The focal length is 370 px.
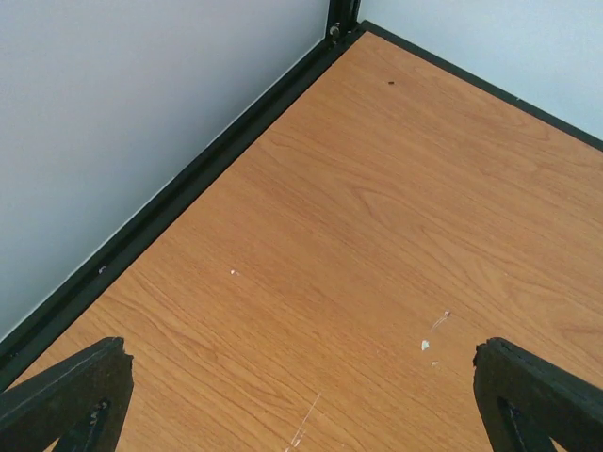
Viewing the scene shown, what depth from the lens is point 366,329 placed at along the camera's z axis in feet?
0.931

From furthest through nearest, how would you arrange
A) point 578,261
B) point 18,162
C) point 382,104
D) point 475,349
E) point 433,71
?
point 433,71, point 382,104, point 578,261, point 475,349, point 18,162

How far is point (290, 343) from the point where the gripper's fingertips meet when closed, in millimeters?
187

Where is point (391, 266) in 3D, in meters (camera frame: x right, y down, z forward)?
(0.078, 0.033, 0.308)

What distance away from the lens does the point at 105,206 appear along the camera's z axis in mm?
313

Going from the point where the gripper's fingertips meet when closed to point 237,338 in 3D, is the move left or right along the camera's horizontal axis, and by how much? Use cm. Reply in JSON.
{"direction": "left", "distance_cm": 4.6}

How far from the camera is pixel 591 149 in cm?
38.0

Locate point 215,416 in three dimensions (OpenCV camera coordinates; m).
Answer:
(-0.057, 0.129, 0.250)

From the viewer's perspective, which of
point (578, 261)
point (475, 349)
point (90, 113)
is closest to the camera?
point (90, 113)

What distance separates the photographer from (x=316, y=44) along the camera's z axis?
0.485 metres

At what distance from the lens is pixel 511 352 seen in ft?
0.261

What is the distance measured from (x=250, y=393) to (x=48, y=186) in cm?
20.4

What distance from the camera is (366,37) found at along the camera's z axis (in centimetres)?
43.4

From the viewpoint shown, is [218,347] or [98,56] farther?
[218,347]

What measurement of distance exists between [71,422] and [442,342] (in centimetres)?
26.7

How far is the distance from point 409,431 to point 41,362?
0.263 meters

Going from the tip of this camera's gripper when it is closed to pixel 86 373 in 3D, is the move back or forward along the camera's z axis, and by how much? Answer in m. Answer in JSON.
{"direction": "back", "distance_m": 0.020}

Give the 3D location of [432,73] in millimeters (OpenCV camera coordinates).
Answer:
(152, -173, 414)

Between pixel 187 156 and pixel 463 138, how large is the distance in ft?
0.926

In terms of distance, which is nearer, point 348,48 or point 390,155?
point 390,155

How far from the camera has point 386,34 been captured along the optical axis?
1.505 feet

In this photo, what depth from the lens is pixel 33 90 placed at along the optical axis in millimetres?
212

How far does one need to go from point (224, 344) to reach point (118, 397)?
0.620ft

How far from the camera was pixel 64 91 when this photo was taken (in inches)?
8.99

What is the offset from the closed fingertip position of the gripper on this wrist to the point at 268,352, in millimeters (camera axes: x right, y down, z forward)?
(-23, 58, 176)

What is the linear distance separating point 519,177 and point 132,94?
355 mm
